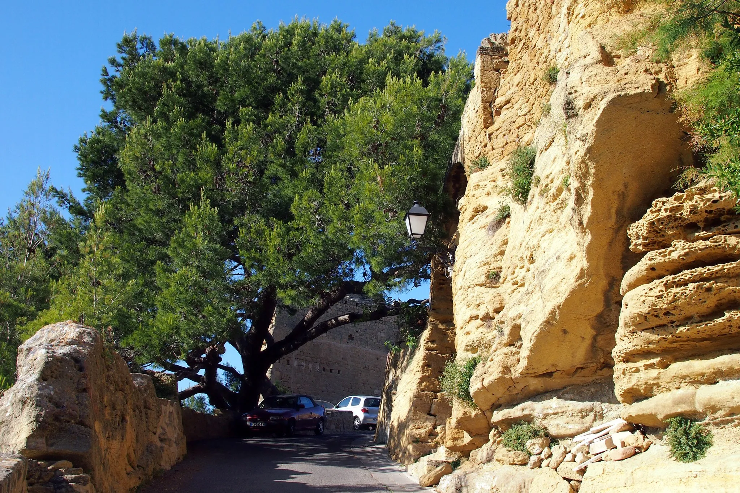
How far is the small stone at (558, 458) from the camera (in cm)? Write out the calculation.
Edges: (563, 445), (550, 468)
Actual span ≈ 27.3 cm
Apparent span = √((563 − 550)² + (468 − 445)²) = 26 px
Focal length ≈ 570 px
Depth = focal length × actual span / apparent span = 570 × 27.3 / 26 = 598.5 cm
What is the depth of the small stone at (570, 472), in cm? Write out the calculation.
Edges: (559, 475), (582, 475)
Actual span ≈ 23.0 cm
Apparent span = 582 − 559 = 23 px
Depth = focal length × actual span / apparent span = 570 × 23.0 / 23 = 570.0 cm
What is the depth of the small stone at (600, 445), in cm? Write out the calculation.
Edges: (588, 449), (613, 441)
Actual span ≈ 24.6 cm
Apparent span = √((613 − 588)² + (449 − 441)²) = 26 px
Depth = focal length × actual span / apparent span = 570 × 24.6 / 26 = 539.3 cm
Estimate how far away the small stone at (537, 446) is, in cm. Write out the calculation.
Edges: (525, 446), (550, 441)
Actual span ≈ 28.1 cm
Apparent span = √((550 − 525)² + (446 − 441)²) = 25 px
Depth = focal length × actual span / apparent span = 570 × 28.1 / 25 = 640.7 cm
